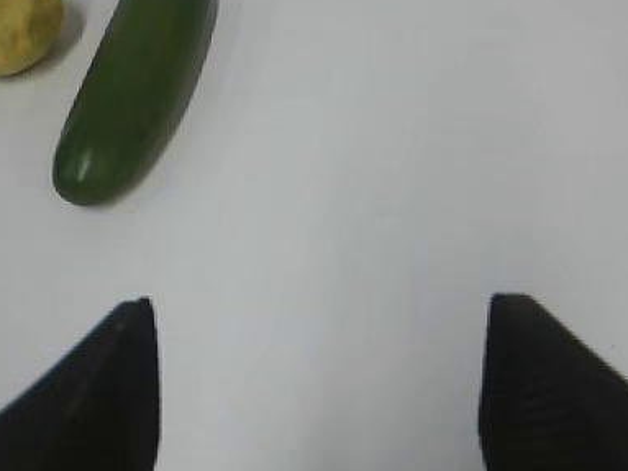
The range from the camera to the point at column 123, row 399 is 10 centimeters.
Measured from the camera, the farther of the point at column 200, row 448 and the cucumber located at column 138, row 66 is the cucumber located at column 138, row 66.
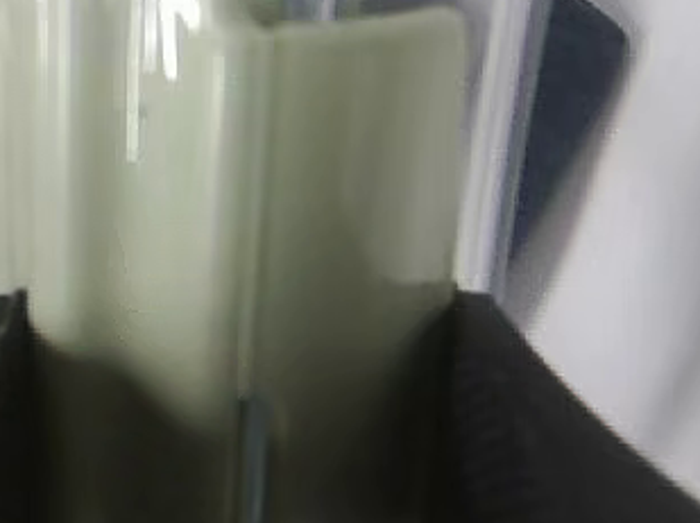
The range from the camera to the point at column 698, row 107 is 35 centimeters.
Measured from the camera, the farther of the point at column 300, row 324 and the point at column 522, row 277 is the point at column 522, row 277.
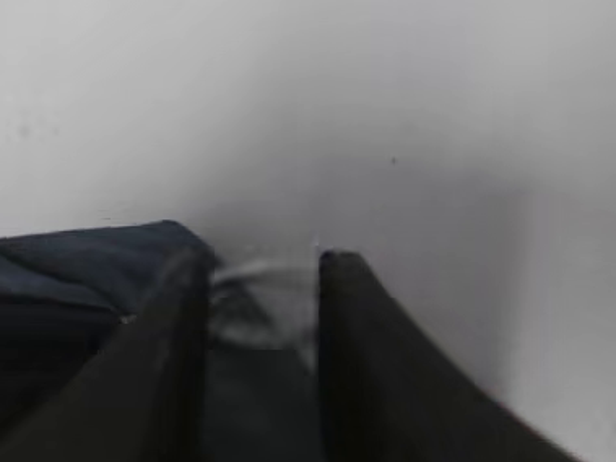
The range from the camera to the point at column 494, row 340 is 20 centimeters.
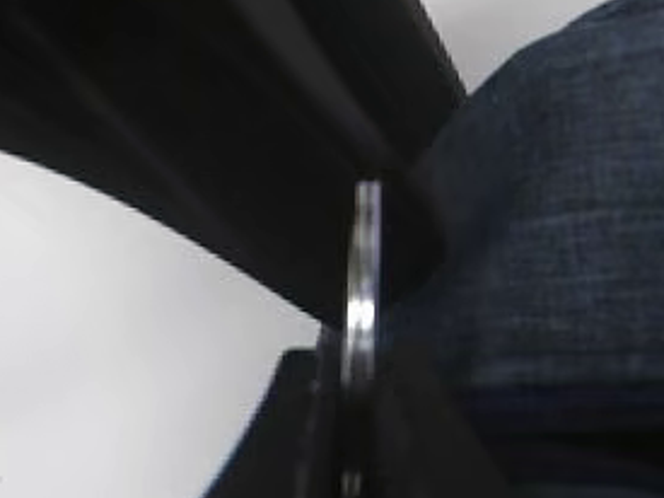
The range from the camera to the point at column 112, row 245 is 39 centimeters.
